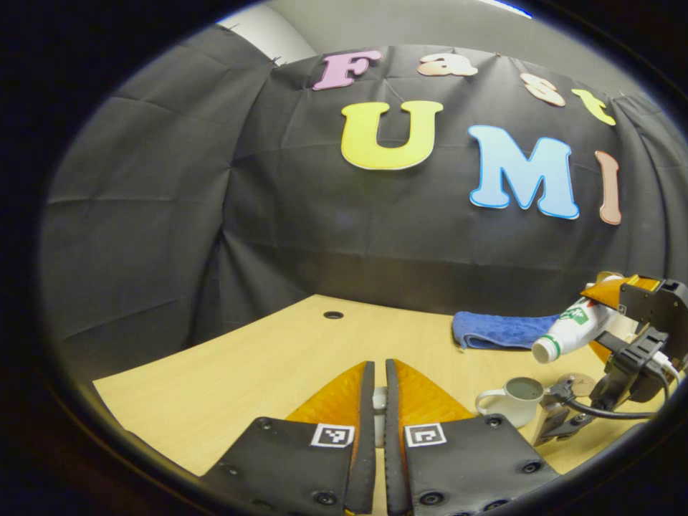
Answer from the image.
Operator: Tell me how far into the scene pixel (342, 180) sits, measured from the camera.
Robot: 69.6 cm
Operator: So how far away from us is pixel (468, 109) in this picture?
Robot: 56.8 cm
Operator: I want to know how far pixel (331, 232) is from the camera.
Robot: 72.8 cm
